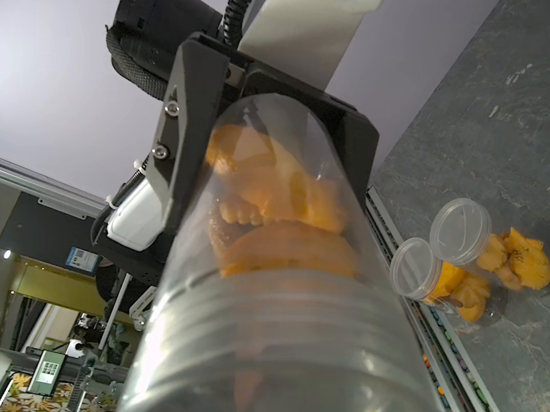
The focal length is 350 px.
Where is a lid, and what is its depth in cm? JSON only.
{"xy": [463, 224], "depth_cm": 35.1}
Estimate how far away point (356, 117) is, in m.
0.174
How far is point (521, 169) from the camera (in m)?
0.448
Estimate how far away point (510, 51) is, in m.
0.529
